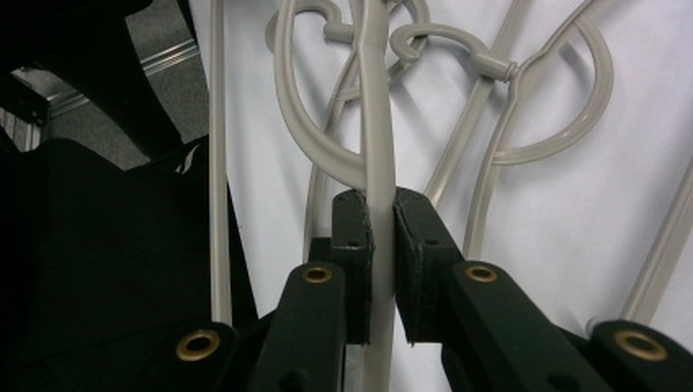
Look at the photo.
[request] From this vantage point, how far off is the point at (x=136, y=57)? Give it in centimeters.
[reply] 42.6 cm
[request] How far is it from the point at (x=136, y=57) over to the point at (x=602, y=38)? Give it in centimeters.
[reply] 46.6 cm
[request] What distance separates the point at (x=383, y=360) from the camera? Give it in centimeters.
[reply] 9.2 cm
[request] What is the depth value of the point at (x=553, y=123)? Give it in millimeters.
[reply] 217 mm
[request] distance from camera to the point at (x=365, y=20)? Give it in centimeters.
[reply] 11.7 cm
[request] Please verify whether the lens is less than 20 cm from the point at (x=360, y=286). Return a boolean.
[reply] true
